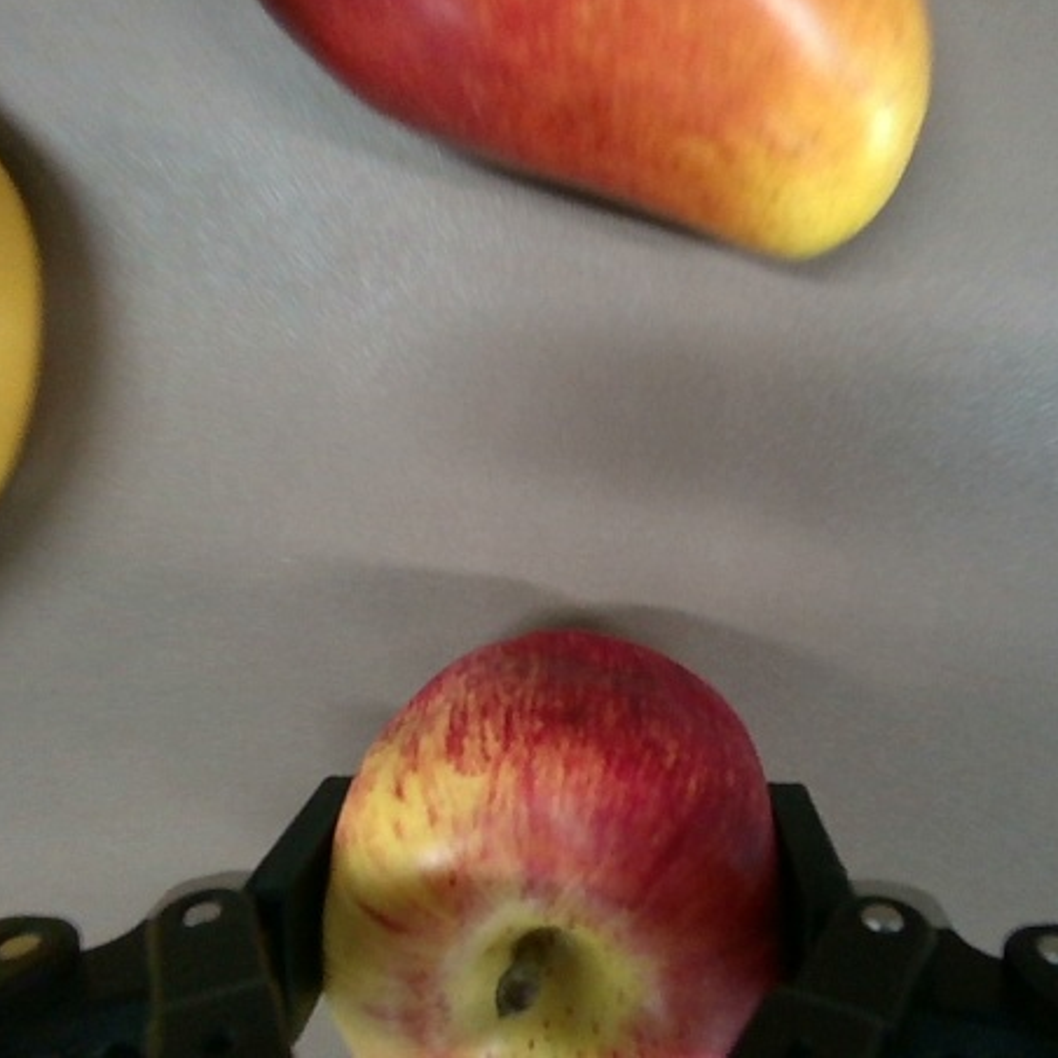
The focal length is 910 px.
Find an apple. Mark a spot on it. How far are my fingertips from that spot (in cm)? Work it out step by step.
Where the fingertips would meet: at (563, 849), depth ≈ 16.4 cm
Apple: at (553, 883), depth ≈ 12.3 cm
Ahead = object depth - fingertip depth = 12.3 - 16.4 = -4.1 cm
Right of the fingertips ≈ 0.1 cm
Down from the fingertips ≈ -1.1 cm
Straight-line distance = √(ahead² + right² + down²) = √((-4.1)² + 0.1² + (-1.1)²) = 4.2 cm
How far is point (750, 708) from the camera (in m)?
0.190
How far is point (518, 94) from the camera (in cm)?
12.3
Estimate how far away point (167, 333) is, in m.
0.174
